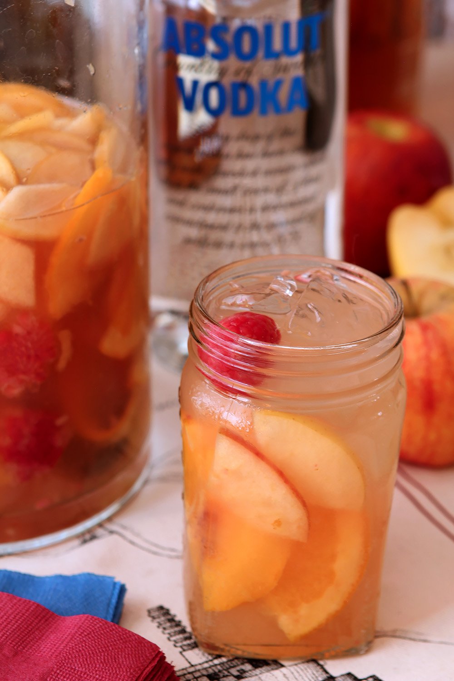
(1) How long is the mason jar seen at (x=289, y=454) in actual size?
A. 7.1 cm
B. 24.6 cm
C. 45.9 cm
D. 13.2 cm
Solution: D
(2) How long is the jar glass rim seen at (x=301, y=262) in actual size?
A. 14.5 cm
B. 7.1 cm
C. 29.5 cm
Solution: B
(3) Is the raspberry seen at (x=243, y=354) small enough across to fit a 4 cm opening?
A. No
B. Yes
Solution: B
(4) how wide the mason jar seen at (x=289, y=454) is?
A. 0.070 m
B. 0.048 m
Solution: A
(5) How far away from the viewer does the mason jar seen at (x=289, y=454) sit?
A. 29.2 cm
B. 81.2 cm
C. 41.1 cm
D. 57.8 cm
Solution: C
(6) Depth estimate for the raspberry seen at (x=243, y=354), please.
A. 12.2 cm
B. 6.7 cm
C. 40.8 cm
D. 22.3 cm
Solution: C
